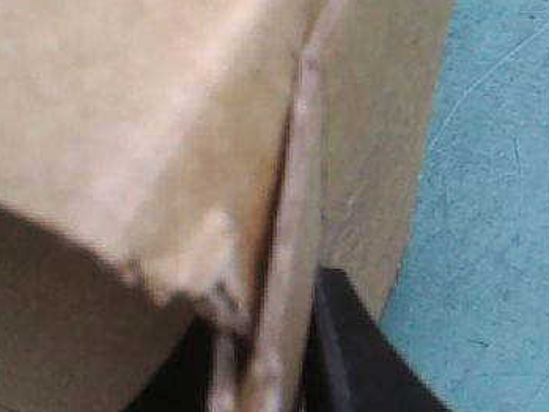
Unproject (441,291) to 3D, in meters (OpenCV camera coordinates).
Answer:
(0.053, 0.027, 0.250)

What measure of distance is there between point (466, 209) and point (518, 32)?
0.072 meters

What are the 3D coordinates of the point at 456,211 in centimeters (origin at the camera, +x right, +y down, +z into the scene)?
(6.0, 0.2, 25.9)

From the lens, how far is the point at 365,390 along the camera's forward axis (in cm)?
8.7

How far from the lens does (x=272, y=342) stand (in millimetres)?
82

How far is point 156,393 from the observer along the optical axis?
0.284ft

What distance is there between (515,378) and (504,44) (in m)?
0.116

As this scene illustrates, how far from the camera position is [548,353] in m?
0.242

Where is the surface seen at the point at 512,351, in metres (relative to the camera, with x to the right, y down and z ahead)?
(0.072, 0.043, 0.243)

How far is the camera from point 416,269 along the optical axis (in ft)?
0.831

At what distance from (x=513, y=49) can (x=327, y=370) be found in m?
0.216

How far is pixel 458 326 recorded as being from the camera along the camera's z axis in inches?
9.70

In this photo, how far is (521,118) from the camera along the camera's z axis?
26.9cm

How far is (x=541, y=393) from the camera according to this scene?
0.238m

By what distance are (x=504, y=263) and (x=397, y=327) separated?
4.0 cm

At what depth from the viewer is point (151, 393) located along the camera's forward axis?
0.087m
